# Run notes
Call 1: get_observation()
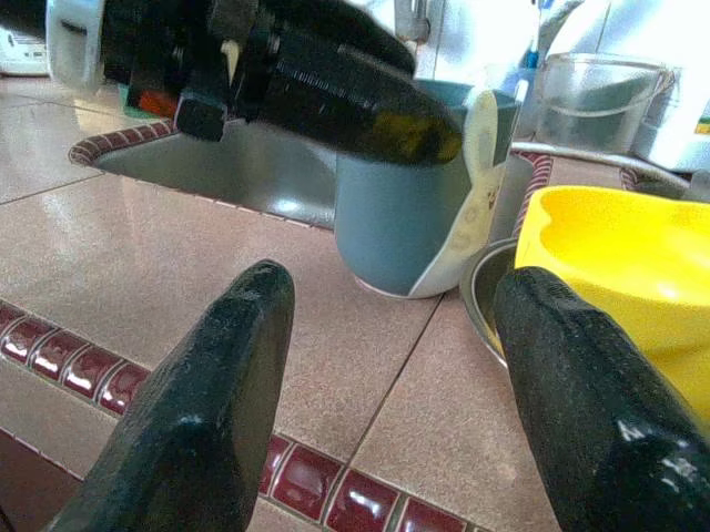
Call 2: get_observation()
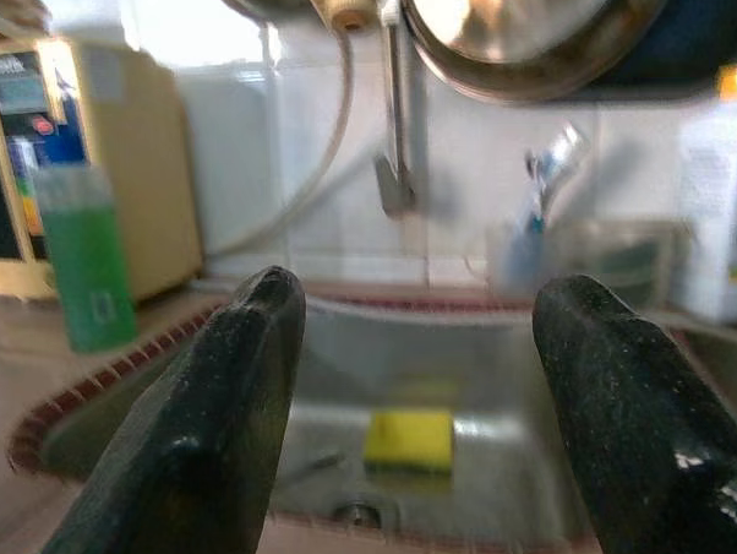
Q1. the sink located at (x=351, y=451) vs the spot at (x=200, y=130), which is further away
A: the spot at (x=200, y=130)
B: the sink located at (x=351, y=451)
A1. A

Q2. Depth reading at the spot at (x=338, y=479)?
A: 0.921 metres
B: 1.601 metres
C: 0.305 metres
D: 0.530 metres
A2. D

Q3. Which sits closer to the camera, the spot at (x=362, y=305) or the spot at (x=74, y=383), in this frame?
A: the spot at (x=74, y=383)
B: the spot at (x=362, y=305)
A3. A

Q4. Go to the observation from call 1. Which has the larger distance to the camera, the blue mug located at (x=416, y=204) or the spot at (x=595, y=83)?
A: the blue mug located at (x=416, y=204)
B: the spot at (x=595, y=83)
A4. B

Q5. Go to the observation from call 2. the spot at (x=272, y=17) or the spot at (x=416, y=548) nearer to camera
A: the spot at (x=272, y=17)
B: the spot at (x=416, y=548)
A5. B

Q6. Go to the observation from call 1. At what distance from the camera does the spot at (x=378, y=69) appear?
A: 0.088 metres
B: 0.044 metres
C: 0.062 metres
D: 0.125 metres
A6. D

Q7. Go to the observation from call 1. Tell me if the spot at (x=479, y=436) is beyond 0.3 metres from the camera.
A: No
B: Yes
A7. A

